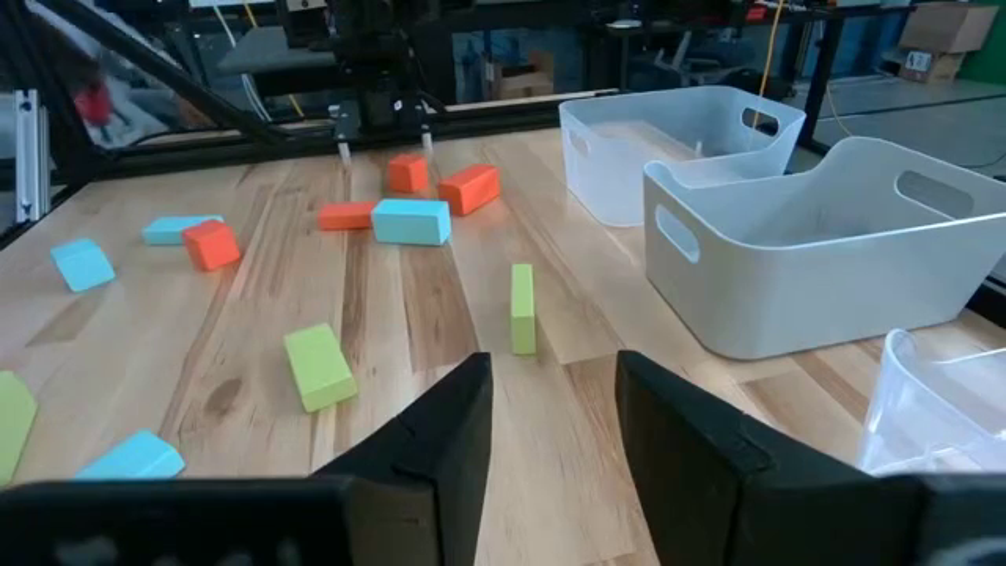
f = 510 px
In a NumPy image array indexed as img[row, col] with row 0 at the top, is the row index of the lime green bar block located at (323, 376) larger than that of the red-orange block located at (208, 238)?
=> yes
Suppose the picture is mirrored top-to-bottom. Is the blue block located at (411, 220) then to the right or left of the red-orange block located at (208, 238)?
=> right
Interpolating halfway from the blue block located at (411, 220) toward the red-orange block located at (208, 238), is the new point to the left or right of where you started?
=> left
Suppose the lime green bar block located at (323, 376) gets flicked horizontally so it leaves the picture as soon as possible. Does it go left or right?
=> left
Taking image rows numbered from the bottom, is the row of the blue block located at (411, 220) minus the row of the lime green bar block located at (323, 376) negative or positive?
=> positive
